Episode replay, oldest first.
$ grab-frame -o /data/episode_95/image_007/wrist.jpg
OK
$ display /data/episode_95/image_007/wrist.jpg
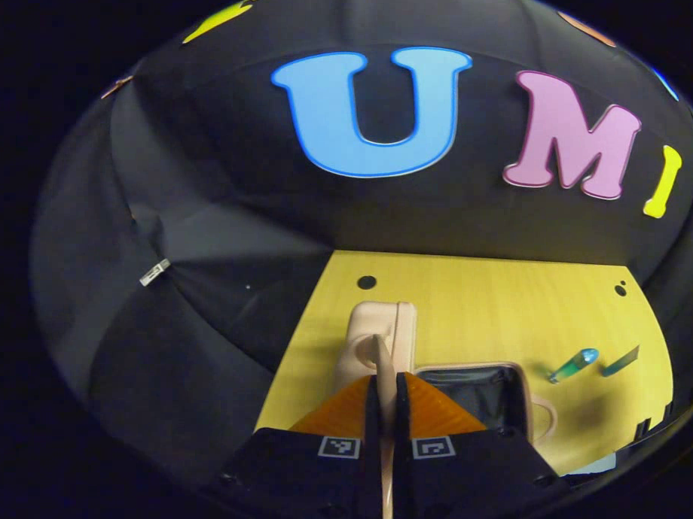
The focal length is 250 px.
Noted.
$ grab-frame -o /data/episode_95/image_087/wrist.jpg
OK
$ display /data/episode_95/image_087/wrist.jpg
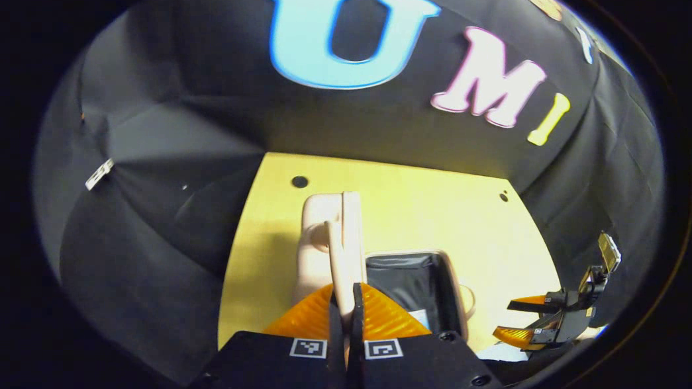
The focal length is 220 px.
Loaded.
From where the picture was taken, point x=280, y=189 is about 24.6 inches away.
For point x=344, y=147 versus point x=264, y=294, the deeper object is point x=344, y=147.
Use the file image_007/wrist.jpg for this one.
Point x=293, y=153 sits 18.5 inches from the camera.
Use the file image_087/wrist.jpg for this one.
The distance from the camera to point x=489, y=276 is 19.2 inches.
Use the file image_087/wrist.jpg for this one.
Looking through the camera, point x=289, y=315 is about 3.6 inches away.
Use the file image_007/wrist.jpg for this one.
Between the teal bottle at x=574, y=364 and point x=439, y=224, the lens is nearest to the teal bottle at x=574, y=364.
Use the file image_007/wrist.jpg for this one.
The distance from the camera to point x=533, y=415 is 10.8 inches.
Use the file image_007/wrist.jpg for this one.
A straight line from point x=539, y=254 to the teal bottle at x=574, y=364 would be 16.5 inches long.
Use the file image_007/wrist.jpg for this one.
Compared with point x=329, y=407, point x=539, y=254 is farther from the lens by 18.6 inches.
